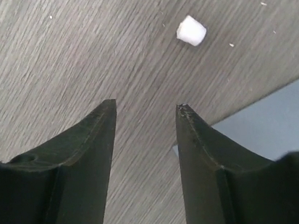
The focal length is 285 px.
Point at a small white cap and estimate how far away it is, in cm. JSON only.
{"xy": [191, 32], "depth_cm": 18.3}
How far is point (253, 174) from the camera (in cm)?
4.3
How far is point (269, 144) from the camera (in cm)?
21.4
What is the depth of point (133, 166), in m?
0.21
